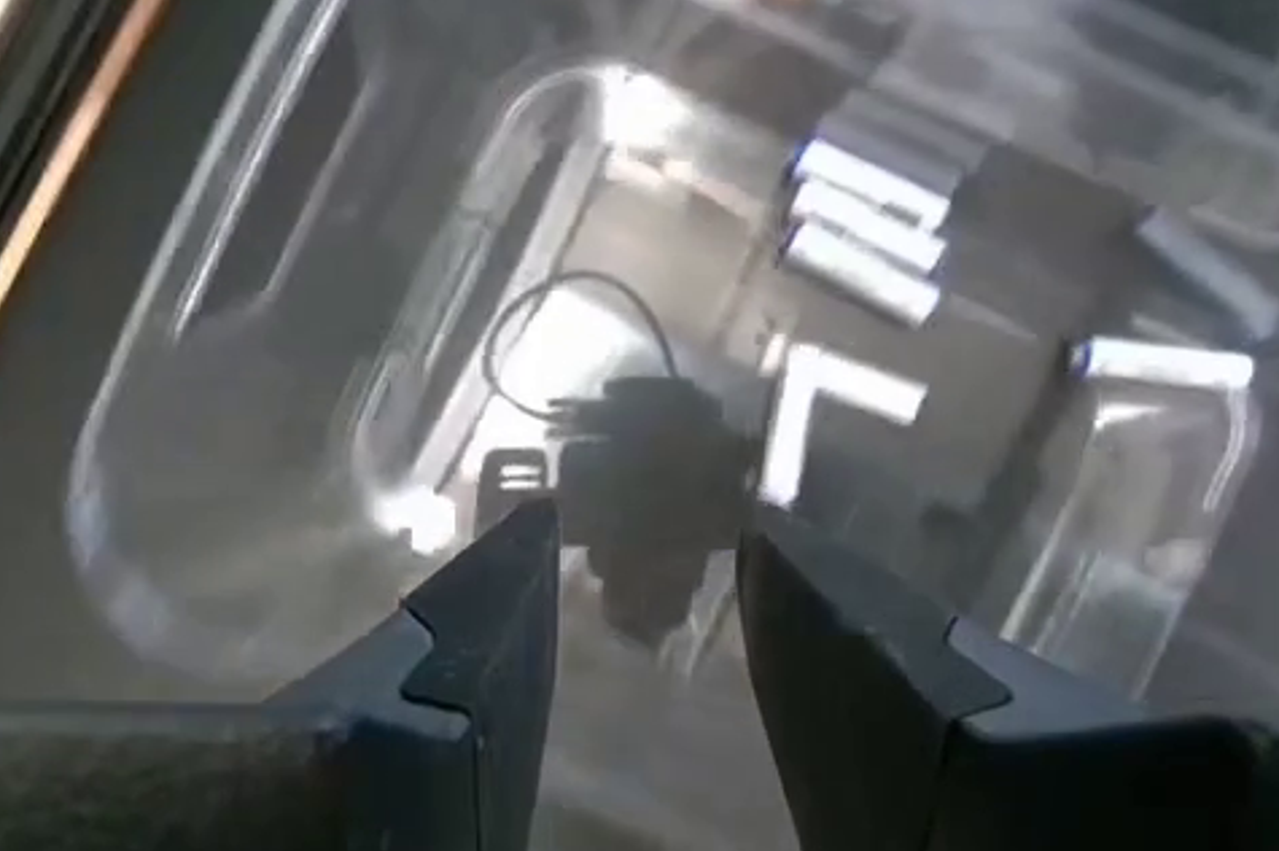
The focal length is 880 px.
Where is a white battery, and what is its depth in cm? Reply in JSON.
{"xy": [827, 162], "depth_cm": 22.6}
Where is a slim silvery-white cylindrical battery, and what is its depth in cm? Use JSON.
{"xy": [822, 251], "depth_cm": 22.8}
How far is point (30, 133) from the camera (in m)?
0.246
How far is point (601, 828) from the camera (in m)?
0.240
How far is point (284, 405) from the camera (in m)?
0.229
